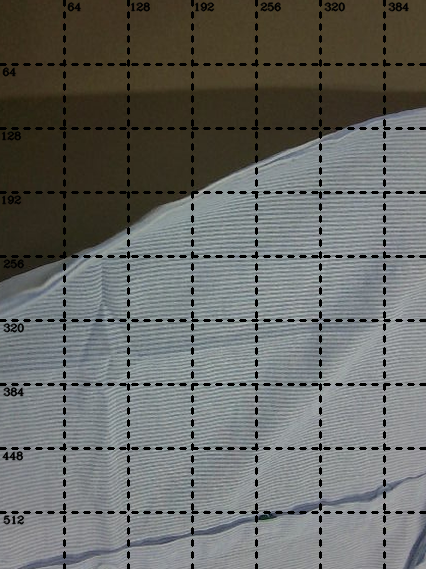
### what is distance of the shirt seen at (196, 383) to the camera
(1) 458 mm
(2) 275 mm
2

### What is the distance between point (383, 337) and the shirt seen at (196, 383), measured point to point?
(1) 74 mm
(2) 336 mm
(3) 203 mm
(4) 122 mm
4

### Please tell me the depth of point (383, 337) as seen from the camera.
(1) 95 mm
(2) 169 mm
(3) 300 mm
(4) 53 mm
3

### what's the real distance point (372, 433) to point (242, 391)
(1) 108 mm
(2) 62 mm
1

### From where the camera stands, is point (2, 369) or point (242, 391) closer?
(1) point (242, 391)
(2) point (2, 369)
2

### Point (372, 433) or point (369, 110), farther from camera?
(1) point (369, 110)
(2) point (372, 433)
2

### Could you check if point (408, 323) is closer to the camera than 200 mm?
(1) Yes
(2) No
2

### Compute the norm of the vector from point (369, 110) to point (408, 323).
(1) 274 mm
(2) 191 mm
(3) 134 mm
3

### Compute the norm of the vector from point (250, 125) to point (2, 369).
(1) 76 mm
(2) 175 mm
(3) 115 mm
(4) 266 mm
2

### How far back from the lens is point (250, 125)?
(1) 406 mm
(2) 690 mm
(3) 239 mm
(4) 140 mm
3

